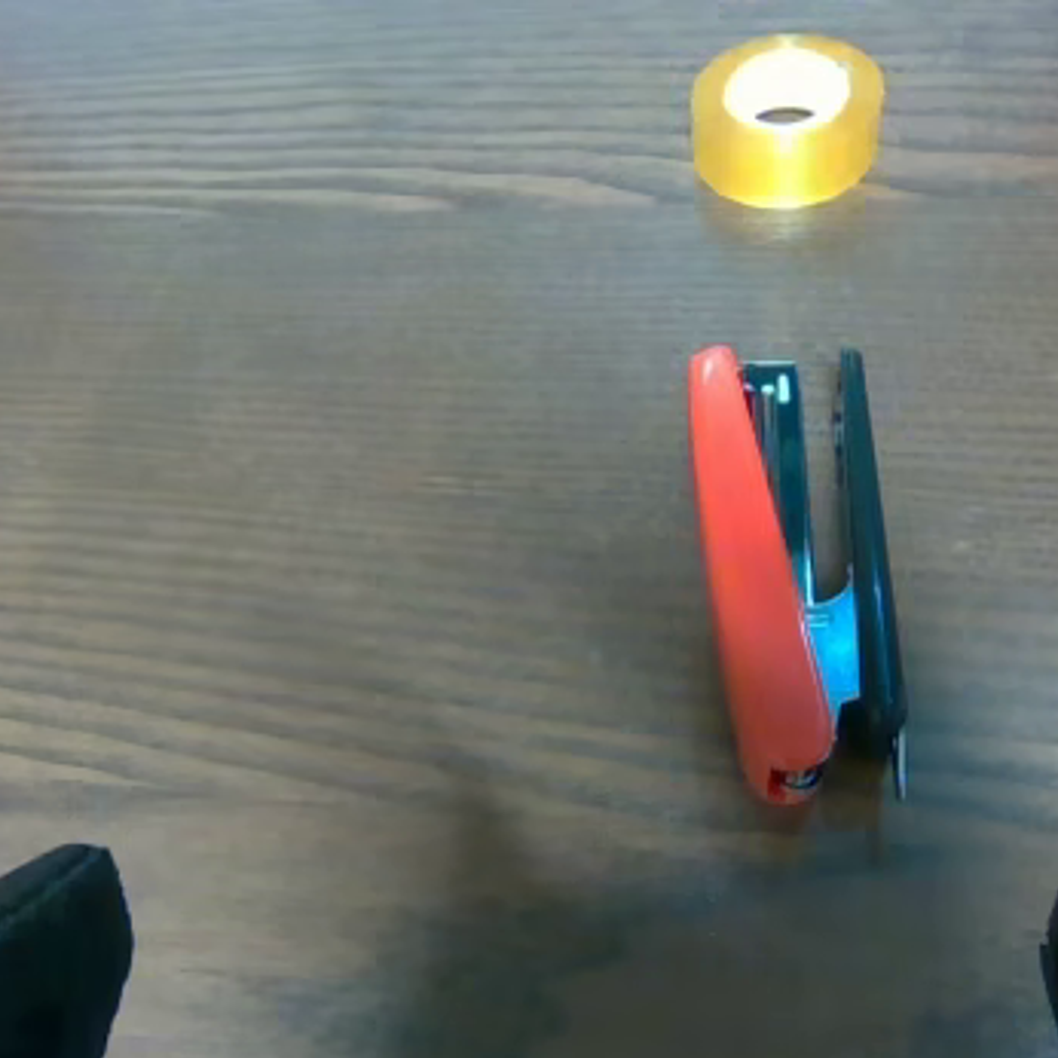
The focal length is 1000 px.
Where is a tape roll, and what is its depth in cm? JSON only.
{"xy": [793, 90], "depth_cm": 27.6}
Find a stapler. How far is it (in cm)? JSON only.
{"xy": [811, 677], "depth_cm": 17.7}
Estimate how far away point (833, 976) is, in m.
0.173
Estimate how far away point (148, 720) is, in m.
0.217
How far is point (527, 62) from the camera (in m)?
0.332
